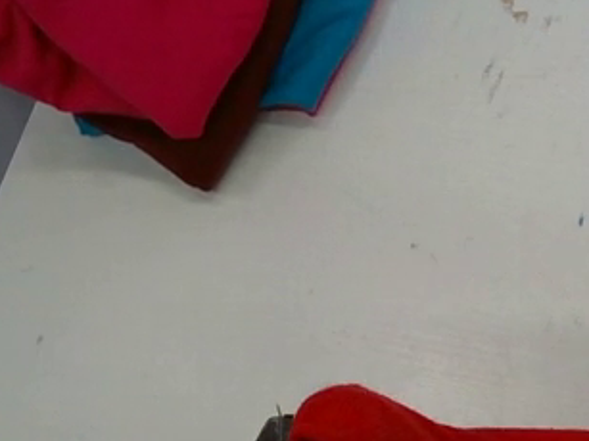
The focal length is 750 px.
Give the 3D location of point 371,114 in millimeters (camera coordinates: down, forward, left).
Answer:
(-55, 398, -41)

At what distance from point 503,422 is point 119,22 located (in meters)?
0.258

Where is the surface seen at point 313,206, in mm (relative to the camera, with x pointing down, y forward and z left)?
(-7, 390, -11)

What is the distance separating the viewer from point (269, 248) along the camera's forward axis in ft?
1.282

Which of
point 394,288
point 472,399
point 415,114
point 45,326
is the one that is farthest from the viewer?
point 45,326

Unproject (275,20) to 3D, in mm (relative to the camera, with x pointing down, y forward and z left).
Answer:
(-99, 389, 9)

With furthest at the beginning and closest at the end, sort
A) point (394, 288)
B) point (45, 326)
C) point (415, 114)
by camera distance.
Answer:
point (45, 326)
point (415, 114)
point (394, 288)

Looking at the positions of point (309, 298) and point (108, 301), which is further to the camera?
point (108, 301)

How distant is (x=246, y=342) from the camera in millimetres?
374

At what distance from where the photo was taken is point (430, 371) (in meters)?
0.328

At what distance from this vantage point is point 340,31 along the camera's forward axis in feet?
1.314

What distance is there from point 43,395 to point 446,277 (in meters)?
0.232

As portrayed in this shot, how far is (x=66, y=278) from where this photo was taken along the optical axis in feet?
1.450

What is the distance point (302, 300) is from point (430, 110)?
0.116 meters

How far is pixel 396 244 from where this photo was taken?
1.185 ft

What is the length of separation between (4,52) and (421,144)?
20.9 centimetres

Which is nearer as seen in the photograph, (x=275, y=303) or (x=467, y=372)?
(x=467, y=372)

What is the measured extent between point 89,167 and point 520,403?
29.4 centimetres

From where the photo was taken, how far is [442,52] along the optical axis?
39.5cm

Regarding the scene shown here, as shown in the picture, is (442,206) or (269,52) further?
(269,52)

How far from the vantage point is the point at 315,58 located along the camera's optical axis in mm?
399

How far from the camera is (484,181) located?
355 mm

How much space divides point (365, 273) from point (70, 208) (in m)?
0.199
